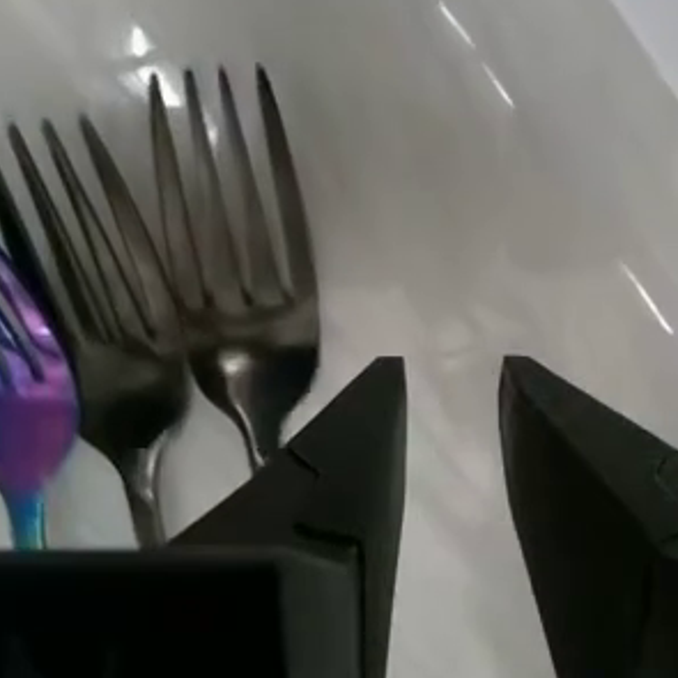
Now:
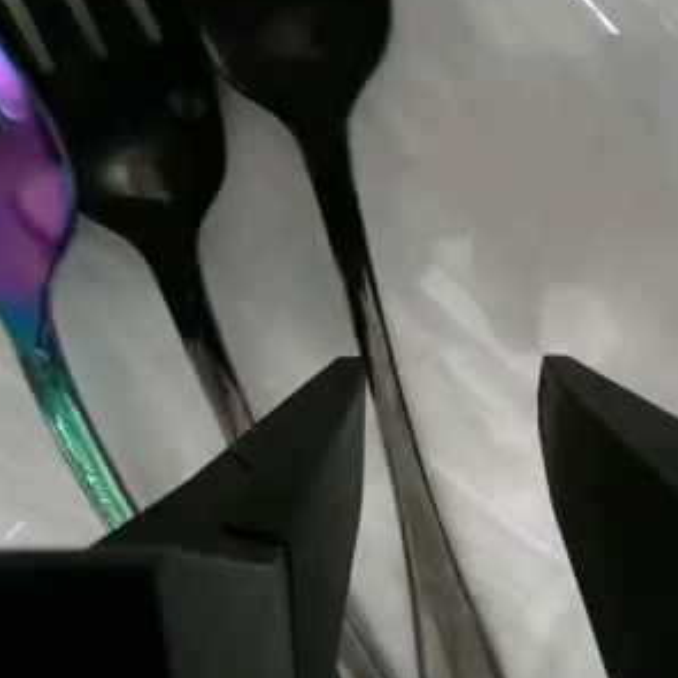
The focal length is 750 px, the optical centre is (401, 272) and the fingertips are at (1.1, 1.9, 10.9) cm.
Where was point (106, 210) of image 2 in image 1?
[95, 431]
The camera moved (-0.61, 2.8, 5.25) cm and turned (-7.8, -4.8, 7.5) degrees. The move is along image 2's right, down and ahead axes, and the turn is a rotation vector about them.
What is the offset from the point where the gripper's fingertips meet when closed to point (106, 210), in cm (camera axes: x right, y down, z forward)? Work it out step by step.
Match in image 1: (95, 431)
Lens distortion: small
With the camera's turn undone = (95, 431) rotated by (7.8, 4.8, -7.5) degrees = (187, 356)
Parallax in y = 356 - 210 = 146 px
Pixels from centre = 356 - 272 = 84 px
Depth = (focal length * move down - pixels from centre * move ahead) / parallax = (750 * 2.8 - 84 * 5.25) / 146 = (2100 - 441) / 146 = 1659 / 146 = 11.4 cm
Right of the camera = (x - centre x) * depth / focal length = (106 - 401) * 11.4 / 750 = -4.5 cm
Down from the camera = (y - centre y) * depth / focal length = (210 - 272) * 11.4 / 750 = -0.9 cm
From the fingertips = (right, down, depth) - fingertips = (-4.5, -0.9, 11.4) - (1.1, 1.9, 10.9) = (-5.6, -2.8, 0.5) cm
If I closed now, would that point be between the fingertips? no
